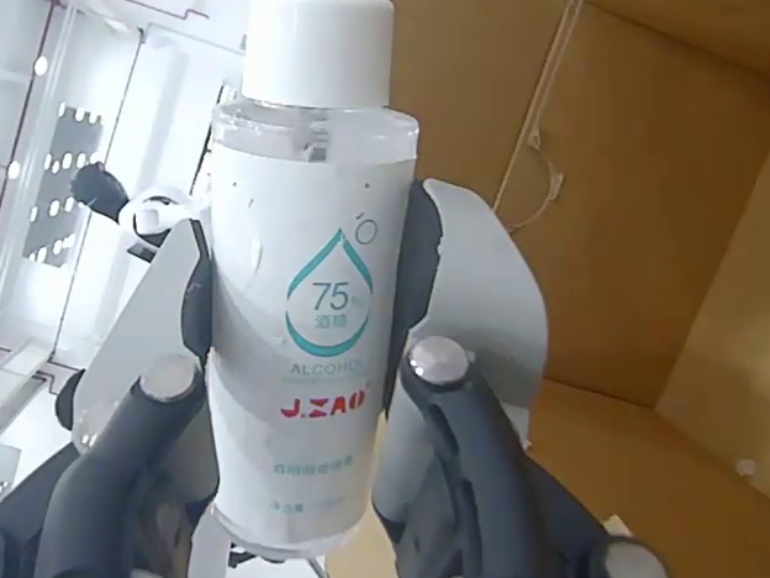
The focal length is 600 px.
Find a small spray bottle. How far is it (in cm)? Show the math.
Location: (314, 163)
Edge pixels: (213, 178), (410, 183)
Size in the image = sqrt((410 - 213)^2 + (183 - 178)^2) = 197 px
True size ≈ 3.7 cm
Depth = focal length * true size / size in the image = 600 * 3.7 / 197 = 11.3 cm
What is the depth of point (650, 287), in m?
0.369
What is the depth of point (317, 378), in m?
0.117
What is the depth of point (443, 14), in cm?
32.8
